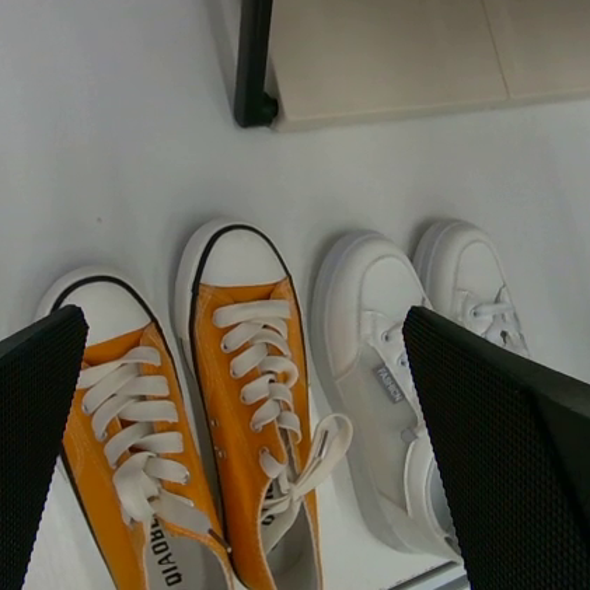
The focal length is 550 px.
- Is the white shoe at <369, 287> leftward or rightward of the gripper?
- Right
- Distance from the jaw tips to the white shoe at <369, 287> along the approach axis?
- ~15.2 cm
